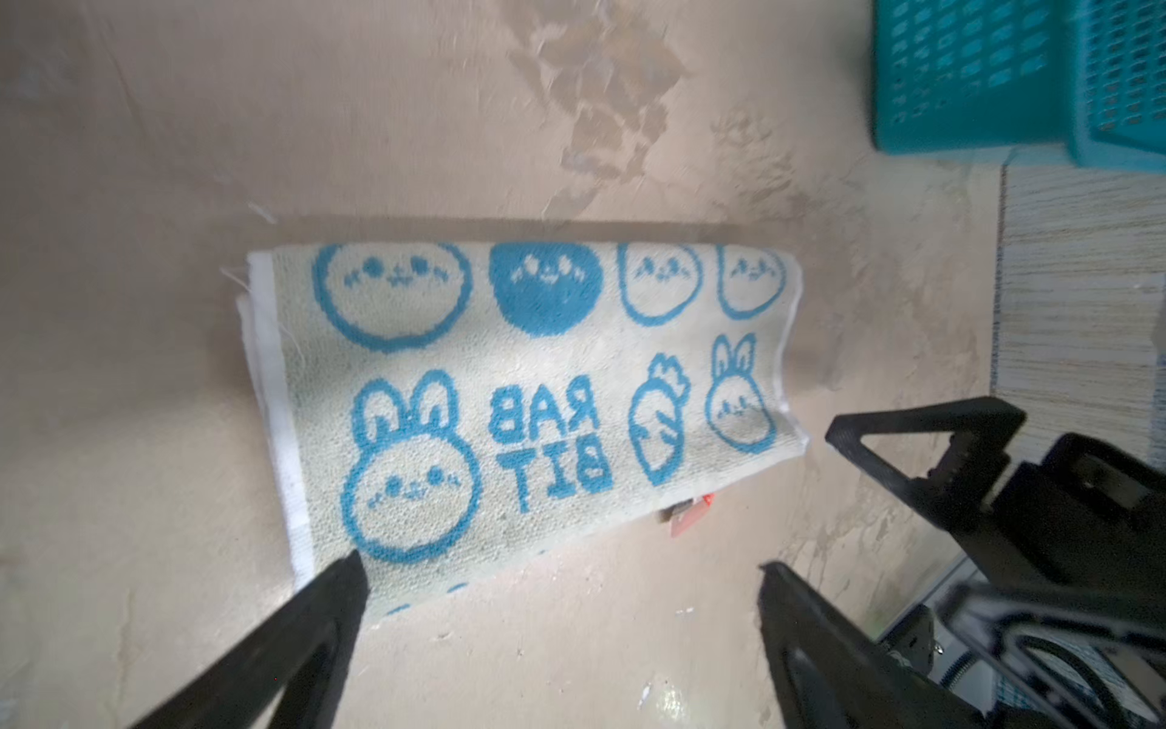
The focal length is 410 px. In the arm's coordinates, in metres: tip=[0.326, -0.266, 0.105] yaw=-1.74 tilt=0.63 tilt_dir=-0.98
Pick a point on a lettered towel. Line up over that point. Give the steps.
Lettered towel: pixel (504, 396)
Spot straight below the gripper: (467, 480)
Gap right in the image ≈ 0.016 m
Gap up in the image ≈ 0.030 m
Image right, in the arm's axes = (cos(yaw), sin(yaw)) = (cos(-1.74), sin(-1.74)) = (-0.168, -0.986)
Image up, in the arm's axes = (-sin(yaw), cos(yaw)) = (0.986, -0.168)
Move = gap right × image right + gap up × image up = 0.016 × (-0.168, -0.986) + 0.030 × (0.986, -0.168) = (0.027, -0.021) m
Target = tip + move = (0.326, -0.266) + (0.027, -0.021) = (0.353, -0.287) m
Distance to move = √(0.027² + (-0.021)²) = 0.034 m
Lined up to begin with (within 0.02 m)? 0.034 ≥ 0.02, so no
